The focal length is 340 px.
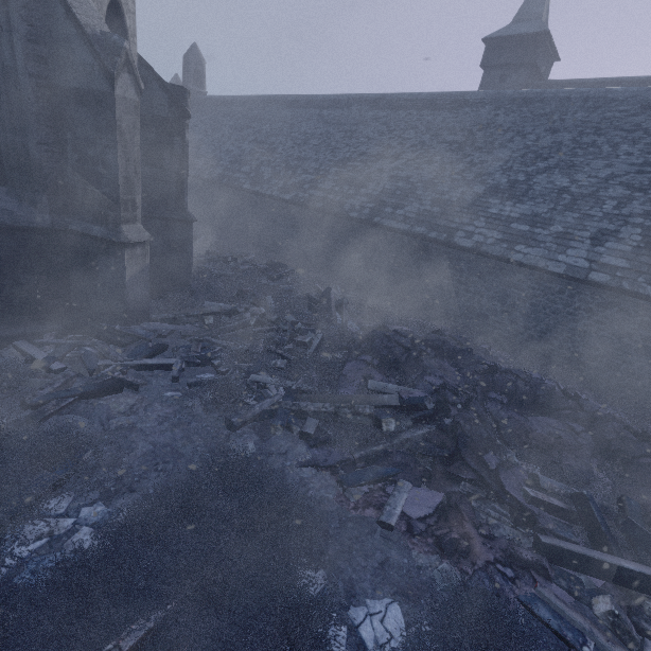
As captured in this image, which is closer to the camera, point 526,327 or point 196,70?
point 526,327

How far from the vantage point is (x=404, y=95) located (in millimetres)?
18299

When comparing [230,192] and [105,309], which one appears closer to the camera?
[105,309]

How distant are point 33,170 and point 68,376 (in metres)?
3.64

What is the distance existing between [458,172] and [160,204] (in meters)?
10.8

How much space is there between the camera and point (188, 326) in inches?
319

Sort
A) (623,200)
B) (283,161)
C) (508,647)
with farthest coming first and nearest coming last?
(283,161)
(623,200)
(508,647)

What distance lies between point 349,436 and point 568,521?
126 inches

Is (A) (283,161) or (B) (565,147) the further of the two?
(A) (283,161)

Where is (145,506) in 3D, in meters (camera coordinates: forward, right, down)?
(4.01, -2.14, 2.15)

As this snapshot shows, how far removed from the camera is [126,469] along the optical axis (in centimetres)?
445

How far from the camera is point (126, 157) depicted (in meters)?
5.93

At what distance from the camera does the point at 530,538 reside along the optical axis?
448 centimetres

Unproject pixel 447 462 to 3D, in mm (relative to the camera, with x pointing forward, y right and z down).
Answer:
(5347, 1923, 2159)

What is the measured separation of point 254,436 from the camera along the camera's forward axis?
548cm

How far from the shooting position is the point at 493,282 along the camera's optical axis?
35.6ft

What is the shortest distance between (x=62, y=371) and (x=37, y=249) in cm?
233

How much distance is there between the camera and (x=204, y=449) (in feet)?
16.3

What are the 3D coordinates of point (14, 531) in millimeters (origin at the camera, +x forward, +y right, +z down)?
(3394, -3141, 2079)

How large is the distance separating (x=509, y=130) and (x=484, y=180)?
3230 millimetres

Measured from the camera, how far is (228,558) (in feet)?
11.1

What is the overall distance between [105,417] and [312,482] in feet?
10.8

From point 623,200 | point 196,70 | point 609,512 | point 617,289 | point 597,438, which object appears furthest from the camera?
point 196,70
